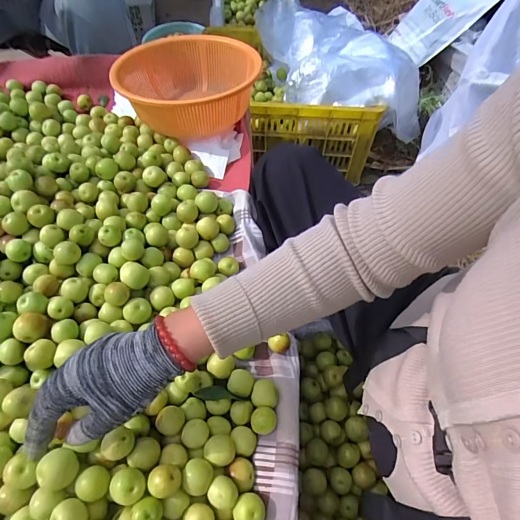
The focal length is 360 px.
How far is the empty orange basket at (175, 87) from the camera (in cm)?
70.9
